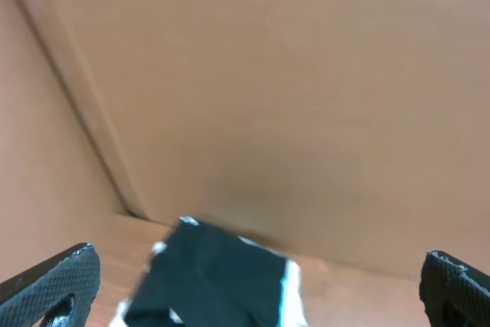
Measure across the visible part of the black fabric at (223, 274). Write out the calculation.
Actual size ≈ 20.3 cm
Edges: (146, 274), (283, 274)
Size in the image = 283 - 146 = 137 px
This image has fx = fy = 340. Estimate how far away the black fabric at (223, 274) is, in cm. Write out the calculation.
Distance from the camera = focal length · actual size / size in the image = 340 · 20.3 / 137 = 50.4 cm
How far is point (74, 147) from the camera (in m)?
0.622
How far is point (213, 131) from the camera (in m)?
0.522
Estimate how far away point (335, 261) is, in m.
0.700
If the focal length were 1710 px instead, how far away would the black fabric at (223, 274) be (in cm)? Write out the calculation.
Distance from the camera = focal length · actual size / size in the image = 1710 · 20.3 / 137 = 253.4 cm
